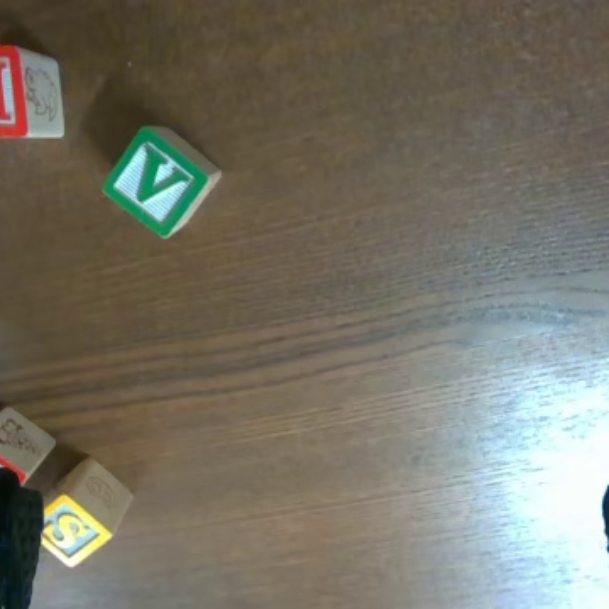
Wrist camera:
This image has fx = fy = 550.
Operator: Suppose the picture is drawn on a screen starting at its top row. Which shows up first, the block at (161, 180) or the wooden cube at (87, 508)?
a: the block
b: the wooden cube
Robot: a
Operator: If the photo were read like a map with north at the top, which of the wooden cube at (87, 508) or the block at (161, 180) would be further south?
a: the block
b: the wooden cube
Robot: b
